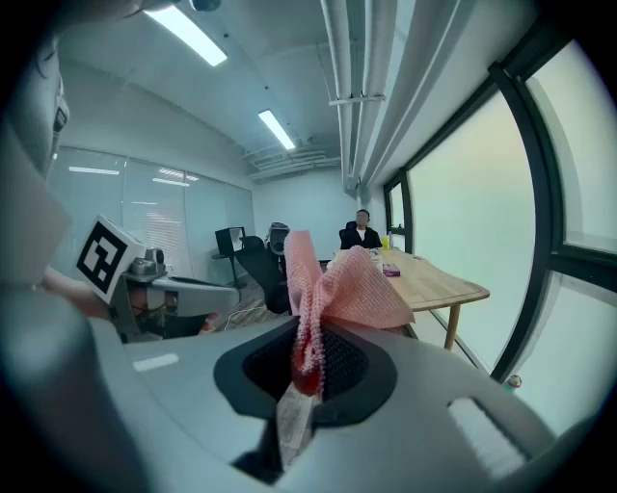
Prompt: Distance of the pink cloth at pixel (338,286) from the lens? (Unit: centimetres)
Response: 10.6

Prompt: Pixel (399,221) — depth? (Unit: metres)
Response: 2.156

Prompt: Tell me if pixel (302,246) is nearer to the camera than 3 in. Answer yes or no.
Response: No.

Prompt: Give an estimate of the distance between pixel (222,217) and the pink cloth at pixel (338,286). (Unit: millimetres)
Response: 3611

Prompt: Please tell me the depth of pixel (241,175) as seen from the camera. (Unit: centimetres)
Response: 362.6

